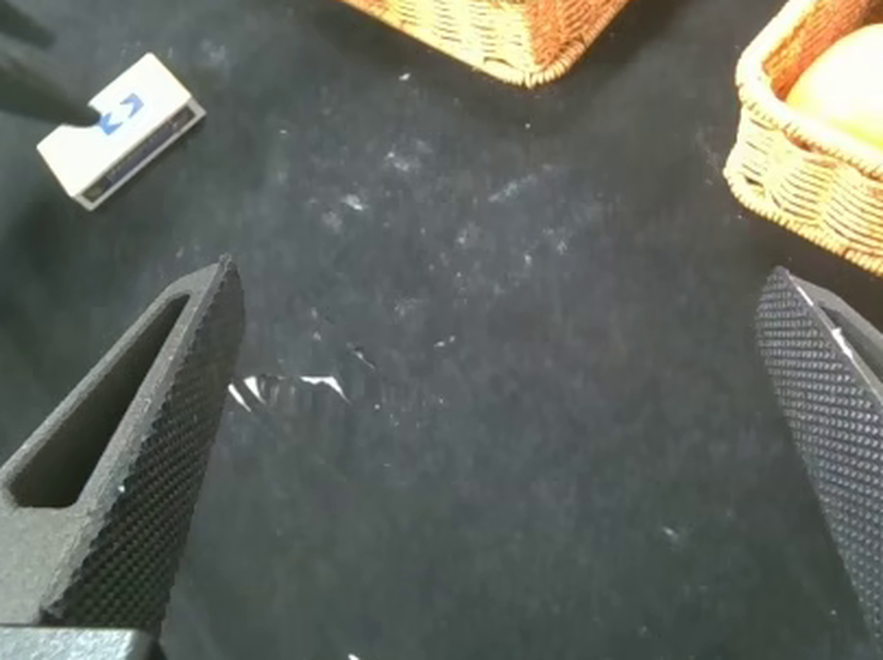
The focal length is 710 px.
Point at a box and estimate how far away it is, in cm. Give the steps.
Location: (123, 129)
Opposite edges: (59, 181), (180, 81)
Span in the image = sqrt((180 - 59)^2 + (181 - 81)^2) = 157 px
True span: about 9.9 cm
Depth = focal length * true span / span in the image = 710 * 9.9 / 157 = 44.8 cm
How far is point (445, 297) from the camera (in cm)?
35.3
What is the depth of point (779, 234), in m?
0.321
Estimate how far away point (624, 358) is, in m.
0.316
